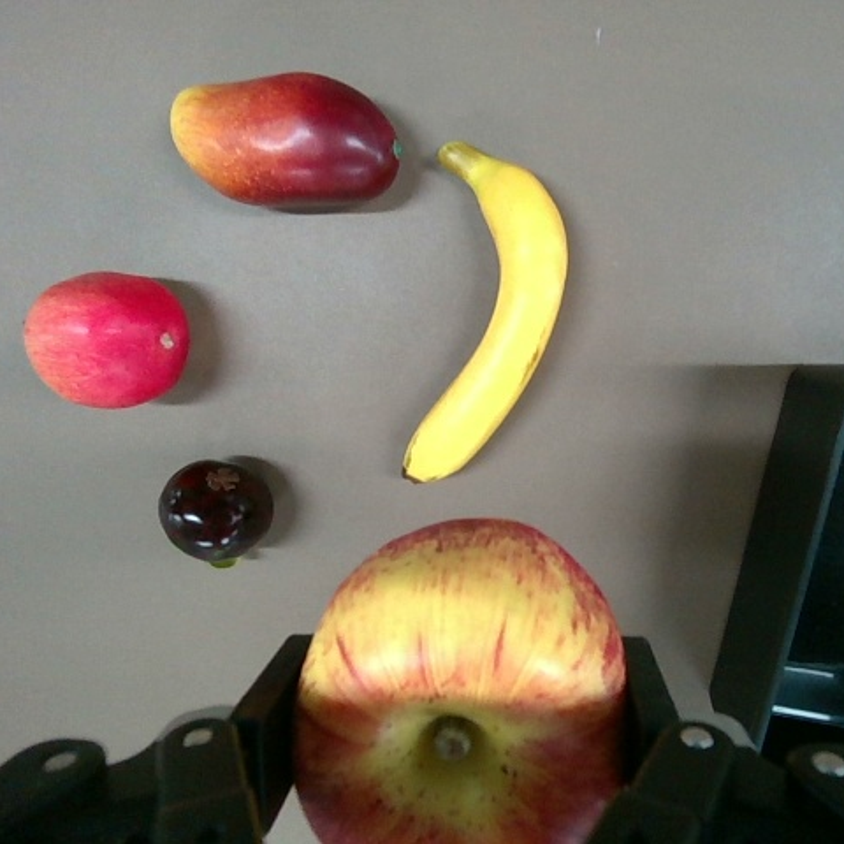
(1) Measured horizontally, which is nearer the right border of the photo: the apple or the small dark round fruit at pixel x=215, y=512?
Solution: The apple
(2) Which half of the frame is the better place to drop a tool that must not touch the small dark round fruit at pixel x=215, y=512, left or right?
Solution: Right
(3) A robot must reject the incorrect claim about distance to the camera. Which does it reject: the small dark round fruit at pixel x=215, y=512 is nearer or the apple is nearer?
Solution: The small dark round fruit is nearer
